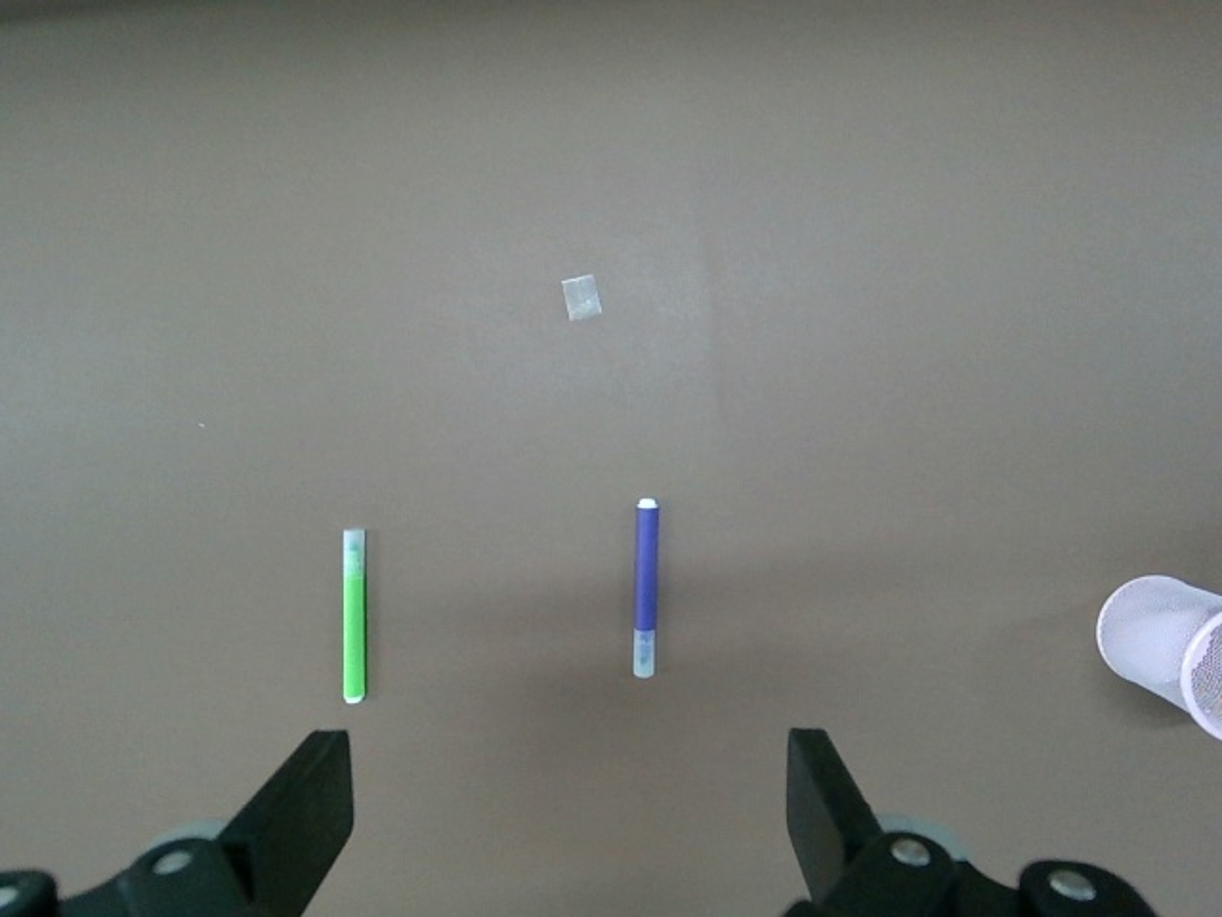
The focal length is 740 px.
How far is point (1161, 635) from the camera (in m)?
0.483
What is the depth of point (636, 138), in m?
0.533
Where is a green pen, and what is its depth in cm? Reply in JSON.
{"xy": [354, 535], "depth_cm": 55.5}
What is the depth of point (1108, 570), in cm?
53.8
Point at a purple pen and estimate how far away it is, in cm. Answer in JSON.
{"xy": [646, 511], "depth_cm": 54.3}
